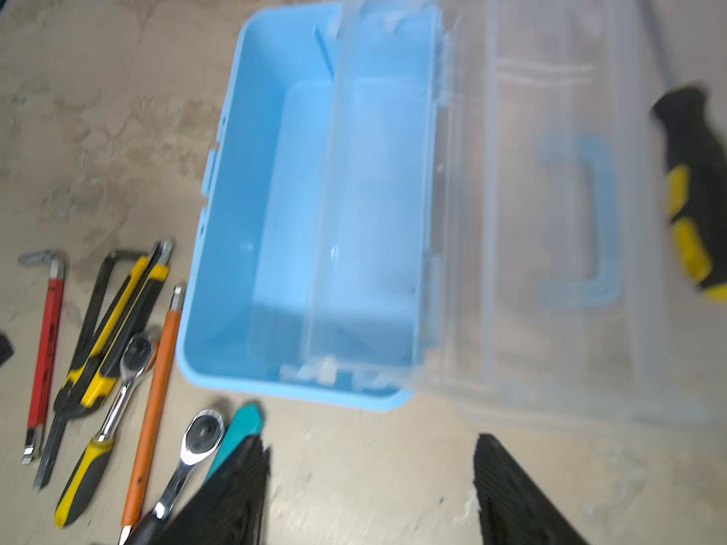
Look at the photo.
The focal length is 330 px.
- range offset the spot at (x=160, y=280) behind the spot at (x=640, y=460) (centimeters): 9
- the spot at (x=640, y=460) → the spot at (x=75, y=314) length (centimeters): 48
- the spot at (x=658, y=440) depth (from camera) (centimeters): 21
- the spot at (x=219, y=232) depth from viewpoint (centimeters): 24
